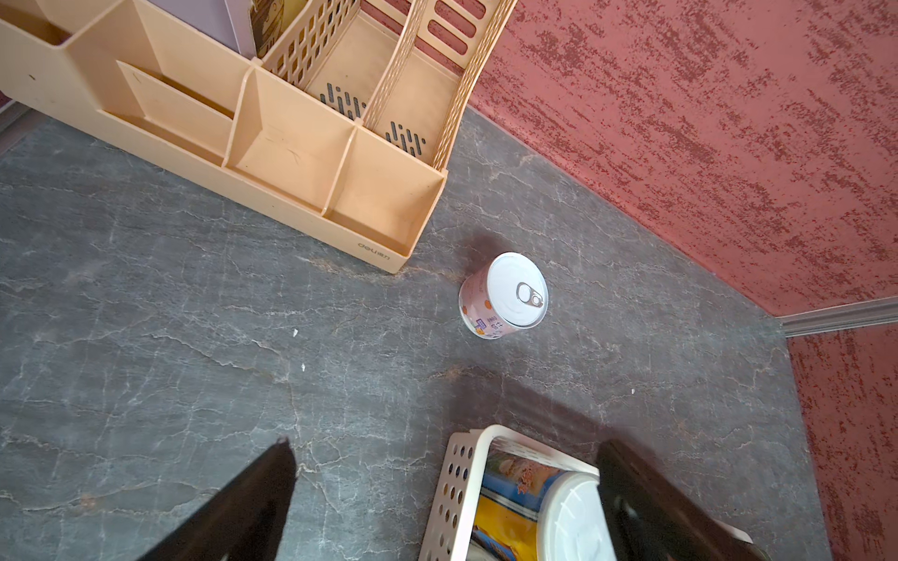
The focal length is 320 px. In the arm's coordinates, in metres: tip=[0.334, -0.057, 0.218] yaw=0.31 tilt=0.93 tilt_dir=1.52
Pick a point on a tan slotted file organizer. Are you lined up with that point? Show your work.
Tan slotted file organizer: pixel (316, 133)
Where the gripper would land, going straight down: (341, 428)
Offset right in the image: about -0.056 m
Offset up in the image: about 0.219 m
Image right, in the arm's axes = (cos(yaw), sin(yaw)) = (cos(0.31), sin(0.31)) = (0.952, 0.305)
Image up, in the arm's axes = (-sin(yaw), cos(yaw)) = (-0.305, 0.952)
Move = offset right * image right + offset up * image up = -0.056 * (0.952, 0.305) + 0.219 * (-0.305, 0.952) = (-0.120, 0.191) m
Target = tip + move = (0.334, -0.057) + (-0.120, 0.191) = (0.214, 0.134) m
Length of the move = sqrt((-0.120)^2 + 0.191^2) = 0.226 m
Lined up (within 0.02 m)? 0.226 >= 0.02, so no
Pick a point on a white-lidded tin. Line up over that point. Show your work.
White-lidded tin: pixel (503, 295)
Where the gripper would land, going straight down: (341, 428)
Offset right in the image: about 0.132 m
Offset up in the image: about 0.112 m
Image right, in the arm's axes = (cos(yaw), sin(yaw)) = (cos(0.31), sin(0.31)) = (0.952, 0.305)
Image up, in the arm's axes = (-sin(yaw), cos(yaw)) = (-0.305, 0.952)
Move = offset right * image right + offset up * image up = 0.132 * (0.952, 0.305) + 0.112 * (-0.305, 0.952) = (0.092, 0.147) m
Target = tip + move = (0.334, -0.057) + (0.092, 0.147) = (0.426, 0.090) m
Length of the move = sqrt(0.092^2 + 0.147^2) = 0.173 m
Lined up before the move (within 0.02 m)? 0.173 >= 0.02, so no
